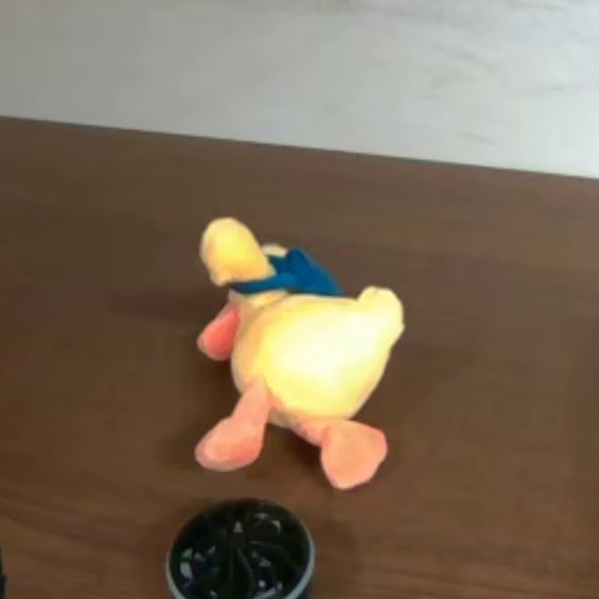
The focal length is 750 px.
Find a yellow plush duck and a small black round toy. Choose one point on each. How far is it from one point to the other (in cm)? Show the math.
Yellow plush duck: pixel (299, 359), depth ~ 32.0 cm
Small black round toy: pixel (241, 567), depth ~ 25.8 cm
Difference across the image ~ 6.8 cm
Depth difference = 32.0 - 25.8 = 6.2 cm
Distance = sqrt(difference across the image**2 + depth difference**2) = sqrt(6.8**2 + 6.2**2) = 9.2 cm
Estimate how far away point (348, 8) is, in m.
0.57
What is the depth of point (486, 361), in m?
0.40
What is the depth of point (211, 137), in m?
0.65
